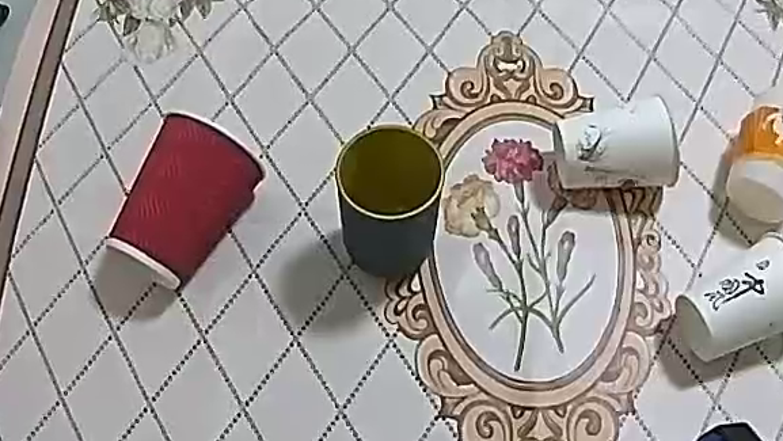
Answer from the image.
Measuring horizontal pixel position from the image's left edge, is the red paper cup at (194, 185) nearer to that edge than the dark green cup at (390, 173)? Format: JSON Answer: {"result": "yes"}
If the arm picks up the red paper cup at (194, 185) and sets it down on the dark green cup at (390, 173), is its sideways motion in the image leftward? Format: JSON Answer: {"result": "no"}
